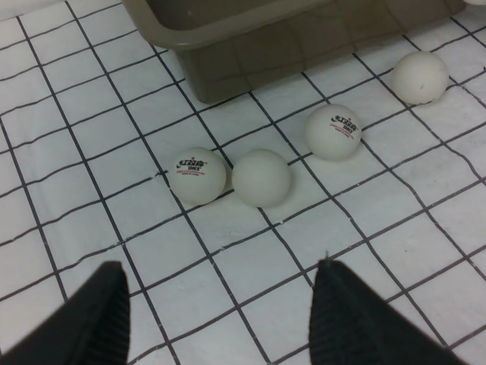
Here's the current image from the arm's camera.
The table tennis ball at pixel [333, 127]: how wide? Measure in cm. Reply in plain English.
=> The real width of the table tennis ball at pixel [333, 127] is roughly 3.7 cm.
